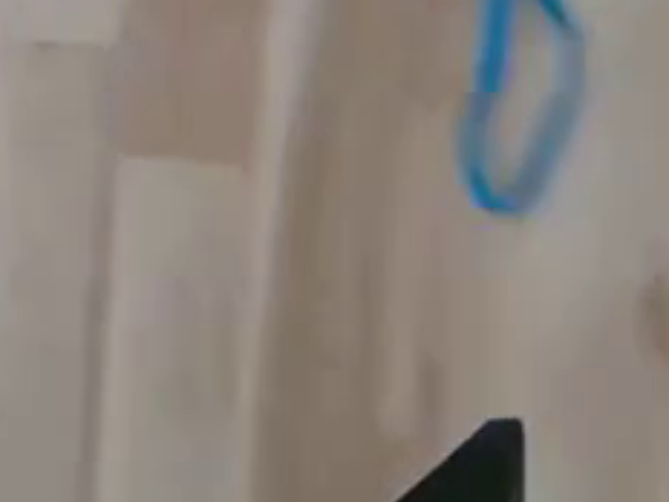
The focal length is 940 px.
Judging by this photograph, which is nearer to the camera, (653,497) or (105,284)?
(653,497)

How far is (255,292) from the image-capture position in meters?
0.301

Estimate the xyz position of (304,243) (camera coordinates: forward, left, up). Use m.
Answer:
(0.299, 0.008, 0.002)

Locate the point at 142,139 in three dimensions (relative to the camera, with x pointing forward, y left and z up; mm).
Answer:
(313, 58, 35)

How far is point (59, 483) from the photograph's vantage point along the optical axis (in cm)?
31.0

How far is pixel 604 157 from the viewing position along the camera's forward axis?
0.280 meters

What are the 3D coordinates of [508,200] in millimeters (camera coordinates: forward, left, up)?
(285, -54, 16)

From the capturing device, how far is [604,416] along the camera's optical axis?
0.273 m

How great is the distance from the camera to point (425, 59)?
29.5 cm

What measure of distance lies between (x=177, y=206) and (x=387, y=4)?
0.300 feet

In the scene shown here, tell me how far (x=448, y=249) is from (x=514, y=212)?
0.024 meters

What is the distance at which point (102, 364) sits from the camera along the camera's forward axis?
1.018 ft

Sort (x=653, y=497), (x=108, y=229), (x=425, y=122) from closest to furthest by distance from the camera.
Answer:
(x=653, y=497), (x=425, y=122), (x=108, y=229)

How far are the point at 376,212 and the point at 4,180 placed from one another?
12.0cm

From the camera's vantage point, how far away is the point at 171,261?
308mm

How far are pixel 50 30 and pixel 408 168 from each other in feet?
0.405

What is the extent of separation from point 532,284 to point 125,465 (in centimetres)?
13.9

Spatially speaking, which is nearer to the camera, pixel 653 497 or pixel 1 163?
pixel 653 497

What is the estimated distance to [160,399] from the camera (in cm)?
30.5

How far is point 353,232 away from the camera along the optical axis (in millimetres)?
296

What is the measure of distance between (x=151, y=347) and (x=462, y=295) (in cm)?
9.9

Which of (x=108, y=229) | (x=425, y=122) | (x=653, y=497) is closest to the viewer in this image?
(x=653, y=497)

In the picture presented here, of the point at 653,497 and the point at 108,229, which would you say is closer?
the point at 653,497
